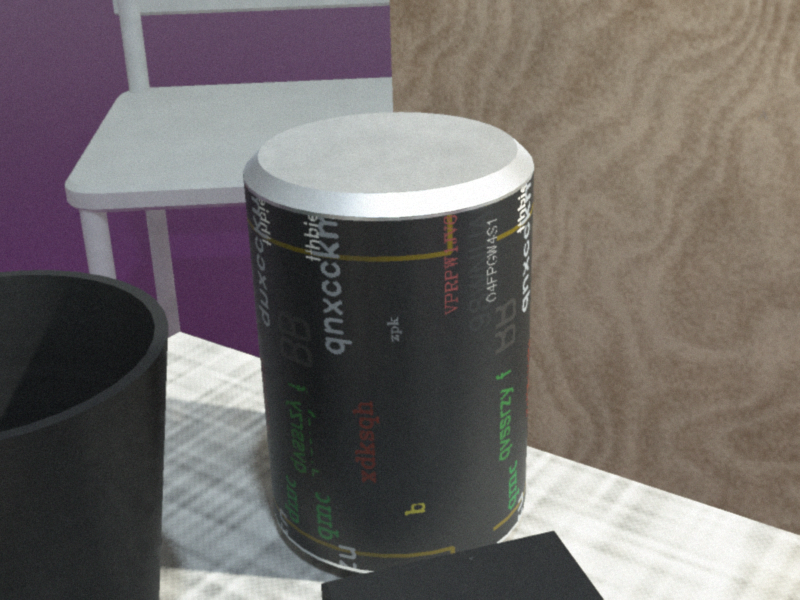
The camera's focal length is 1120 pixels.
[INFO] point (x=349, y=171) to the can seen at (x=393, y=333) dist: 4.1cm
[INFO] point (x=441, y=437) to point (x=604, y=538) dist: 6.7cm
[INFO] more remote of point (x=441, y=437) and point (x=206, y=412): Point (x=206, y=412)
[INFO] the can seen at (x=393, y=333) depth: 26.6cm
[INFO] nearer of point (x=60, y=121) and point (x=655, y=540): Point (x=655, y=540)
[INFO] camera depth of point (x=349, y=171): 26.9cm
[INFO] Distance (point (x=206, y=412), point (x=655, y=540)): 15.7cm
